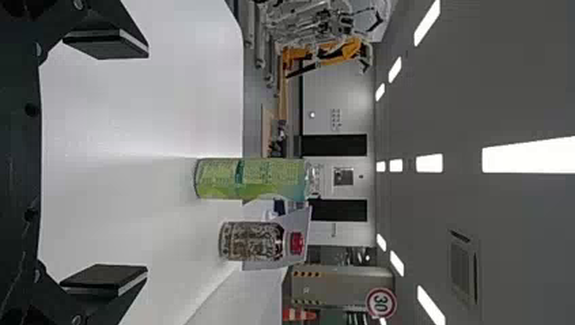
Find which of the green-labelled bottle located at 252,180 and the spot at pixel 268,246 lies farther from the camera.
spot at pixel 268,246
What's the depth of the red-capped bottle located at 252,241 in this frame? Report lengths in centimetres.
47.2
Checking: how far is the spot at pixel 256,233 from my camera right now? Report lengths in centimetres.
47.8
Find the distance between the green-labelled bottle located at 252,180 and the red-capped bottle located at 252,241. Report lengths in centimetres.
14.4
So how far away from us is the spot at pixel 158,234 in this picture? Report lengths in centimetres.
30.5
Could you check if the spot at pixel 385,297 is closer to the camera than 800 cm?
Yes
